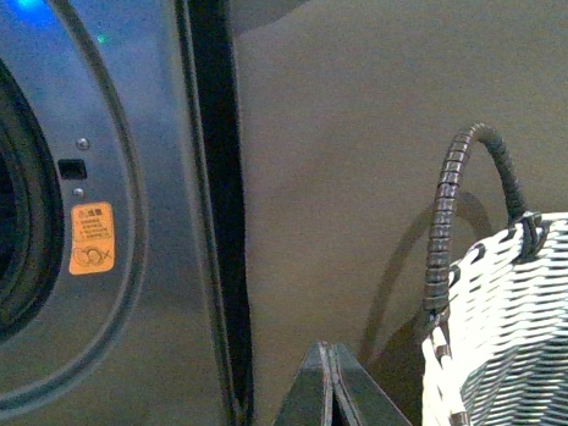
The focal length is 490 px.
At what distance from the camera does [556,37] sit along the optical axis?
31.2 centimetres

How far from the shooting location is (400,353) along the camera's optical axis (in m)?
0.43

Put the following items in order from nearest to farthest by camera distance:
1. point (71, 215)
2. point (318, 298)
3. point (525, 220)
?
1. point (525, 220)
2. point (71, 215)
3. point (318, 298)

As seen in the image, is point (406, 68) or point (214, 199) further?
point (214, 199)

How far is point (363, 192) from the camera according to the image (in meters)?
0.36

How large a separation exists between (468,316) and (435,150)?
0.12m

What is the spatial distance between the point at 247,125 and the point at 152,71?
2.88 inches

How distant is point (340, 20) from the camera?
0.31 metres

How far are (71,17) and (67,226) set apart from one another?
15.0 cm

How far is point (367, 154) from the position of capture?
13.77 inches

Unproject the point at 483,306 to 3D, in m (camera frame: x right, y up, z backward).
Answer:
(0.136, -0.064, -0.330)

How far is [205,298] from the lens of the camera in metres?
0.39

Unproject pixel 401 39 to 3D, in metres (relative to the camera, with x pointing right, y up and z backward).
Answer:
(0.074, 0.109, -0.315)

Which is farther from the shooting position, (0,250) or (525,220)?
(0,250)

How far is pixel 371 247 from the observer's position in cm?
38.4

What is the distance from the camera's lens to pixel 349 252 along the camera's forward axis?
1.270 feet

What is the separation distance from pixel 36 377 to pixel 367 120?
37.0cm
